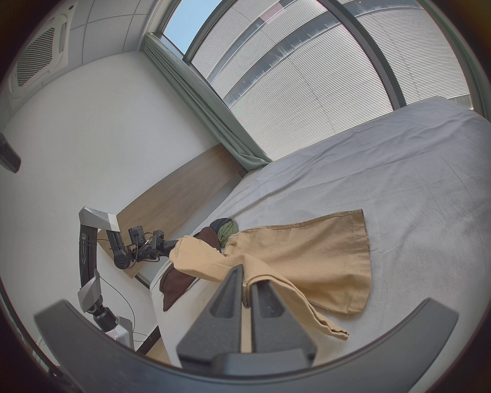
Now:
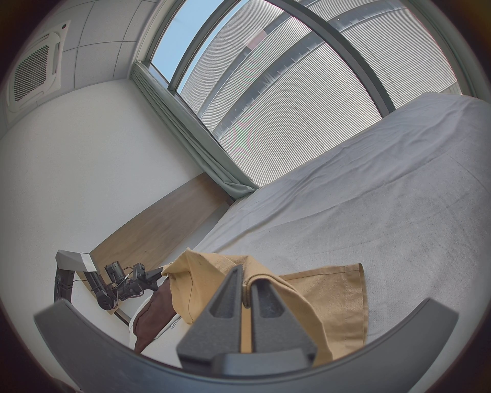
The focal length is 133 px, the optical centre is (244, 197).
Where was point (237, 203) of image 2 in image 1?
[251, 174]
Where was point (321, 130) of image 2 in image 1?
[335, 112]
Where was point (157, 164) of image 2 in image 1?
[174, 134]
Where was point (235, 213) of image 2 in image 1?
[250, 183]
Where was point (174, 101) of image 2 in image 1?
[190, 73]
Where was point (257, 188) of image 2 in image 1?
[270, 161]
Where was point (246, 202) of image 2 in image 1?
[261, 173]
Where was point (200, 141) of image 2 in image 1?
[217, 113]
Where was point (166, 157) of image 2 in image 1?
[182, 128]
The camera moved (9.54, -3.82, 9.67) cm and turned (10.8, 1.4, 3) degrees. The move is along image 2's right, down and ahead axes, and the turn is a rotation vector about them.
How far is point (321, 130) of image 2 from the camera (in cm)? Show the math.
Match in image 1: (335, 112)
Lens distortion: too large to triangulate
Depth by eye ≈ 88.1 cm
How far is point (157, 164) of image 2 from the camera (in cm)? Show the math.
Match in image 1: (174, 134)
Lens distortion: too large to triangulate
Depth by eye ≈ 111.4 cm
